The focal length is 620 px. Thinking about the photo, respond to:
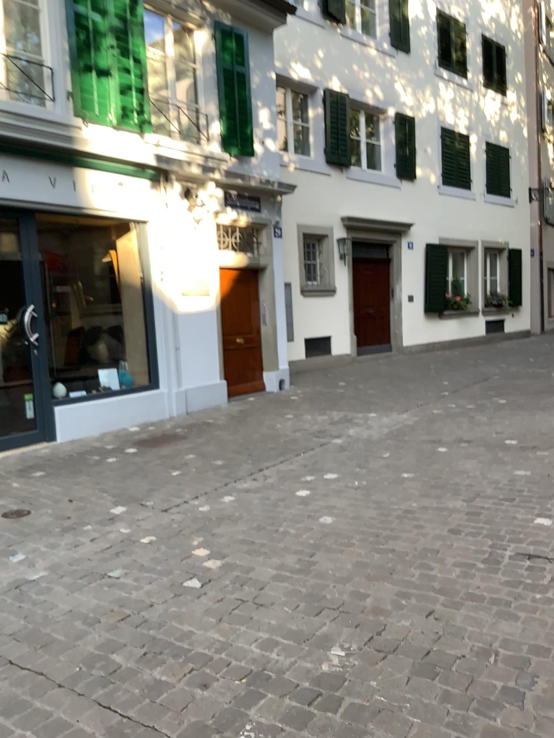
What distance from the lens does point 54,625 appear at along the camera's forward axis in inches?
106

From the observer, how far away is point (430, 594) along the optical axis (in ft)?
8.96

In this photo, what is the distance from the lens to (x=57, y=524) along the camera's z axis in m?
4.07

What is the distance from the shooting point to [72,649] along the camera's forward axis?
249 cm

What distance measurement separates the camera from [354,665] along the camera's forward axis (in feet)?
7.29

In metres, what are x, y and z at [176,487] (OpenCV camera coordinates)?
(-0.78, 0.99, 4.86)

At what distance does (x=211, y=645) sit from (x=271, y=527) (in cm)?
136

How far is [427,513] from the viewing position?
12.4ft

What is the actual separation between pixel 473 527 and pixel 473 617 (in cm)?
103

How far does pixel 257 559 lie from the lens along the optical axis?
3.27m

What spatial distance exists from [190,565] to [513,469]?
2508 mm

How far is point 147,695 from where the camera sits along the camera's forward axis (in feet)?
7.09

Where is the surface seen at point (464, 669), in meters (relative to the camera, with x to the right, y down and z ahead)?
(0.66, 1.07, 2.15)

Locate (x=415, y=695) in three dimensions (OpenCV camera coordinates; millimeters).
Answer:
(458, 1095, 2029)

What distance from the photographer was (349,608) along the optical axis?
2.66 metres
